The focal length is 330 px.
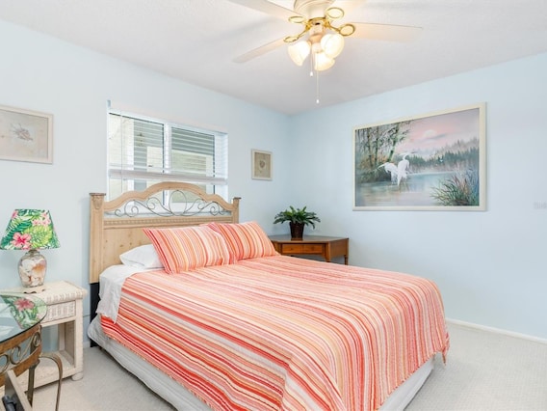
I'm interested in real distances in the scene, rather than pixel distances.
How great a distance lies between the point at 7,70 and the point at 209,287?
2.11 metres

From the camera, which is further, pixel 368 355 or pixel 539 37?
pixel 539 37

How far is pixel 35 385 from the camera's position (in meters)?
1.97

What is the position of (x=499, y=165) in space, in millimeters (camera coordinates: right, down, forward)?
(2063, -366, 3071)

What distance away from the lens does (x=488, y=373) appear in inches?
92.3

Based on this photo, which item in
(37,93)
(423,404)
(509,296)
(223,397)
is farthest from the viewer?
(509,296)

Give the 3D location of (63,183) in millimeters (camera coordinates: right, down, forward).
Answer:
(-1659, -171, 2496)

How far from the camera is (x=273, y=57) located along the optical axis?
2807mm

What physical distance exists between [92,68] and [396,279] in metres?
2.89

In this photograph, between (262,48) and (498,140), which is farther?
(498,140)

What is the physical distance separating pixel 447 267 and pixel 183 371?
111 inches

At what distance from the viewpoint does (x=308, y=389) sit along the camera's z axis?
3.90ft

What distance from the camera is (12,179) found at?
2245 mm

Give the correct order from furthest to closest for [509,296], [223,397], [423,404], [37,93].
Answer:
1. [509,296]
2. [37,93]
3. [423,404]
4. [223,397]

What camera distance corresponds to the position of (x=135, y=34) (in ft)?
7.85

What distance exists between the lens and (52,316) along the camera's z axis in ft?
6.68

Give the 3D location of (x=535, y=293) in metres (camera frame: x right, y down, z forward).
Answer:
(2.26, 0.76, 2.91)

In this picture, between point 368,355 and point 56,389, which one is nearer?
point 368,355

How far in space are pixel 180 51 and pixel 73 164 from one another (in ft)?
4.17

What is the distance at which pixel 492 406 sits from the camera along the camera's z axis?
6.42 feet

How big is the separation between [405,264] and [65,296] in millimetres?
3200

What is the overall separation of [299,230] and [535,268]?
2.25 m

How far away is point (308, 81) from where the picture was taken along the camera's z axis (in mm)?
3352
